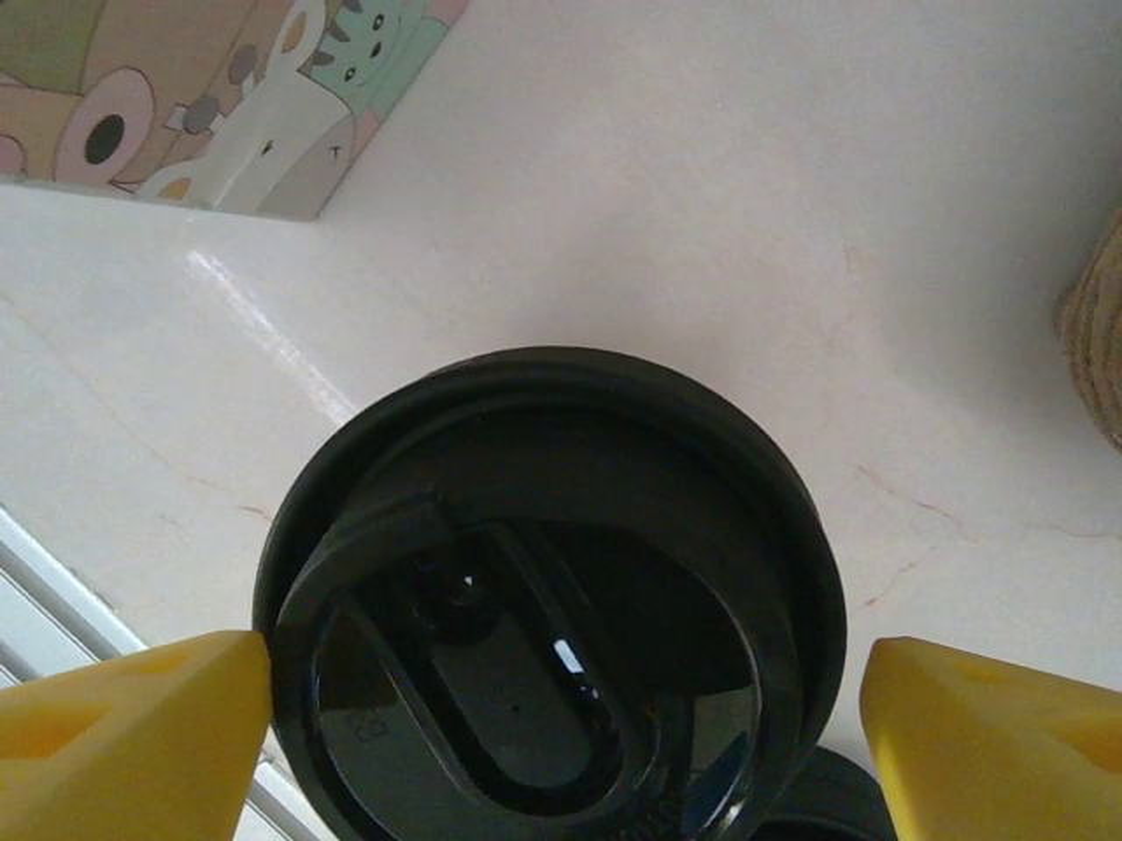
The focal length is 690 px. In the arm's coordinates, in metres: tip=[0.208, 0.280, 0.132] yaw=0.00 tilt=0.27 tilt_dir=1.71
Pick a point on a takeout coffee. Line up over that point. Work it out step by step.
Takeout coffee: pixel (553, 605)
Where the gripper would land: (567, 666)
Error right in the picture: about -0.002 m
Error up in the picture: about 0.014 m
Picture right, in the arm's axes = (cos(yaw), sin(yaw)) = (cos(0.00), sin(0.00)) = (1.000, 0.000)
Picture up, in the arm's axes = (-sin(yaw), cos(yaw)) = (0.000, 1.000)
Move = error right * picture right + error up * picture up = -0.002 * (1.000, 0.000) + 0.014 * (0.000, 1.000) = (-0.002, 0.014) m
New position = tip + move = (0.208, 0.280) + (-0.002, 0.014) = (0.206, 0.294) m
Length of the move = sqrt((-0.002)^2 + 0.014^2) = 0.014 m
Lined up to begin with (within 0.02 m)? 0.014 < 0.02, so yes
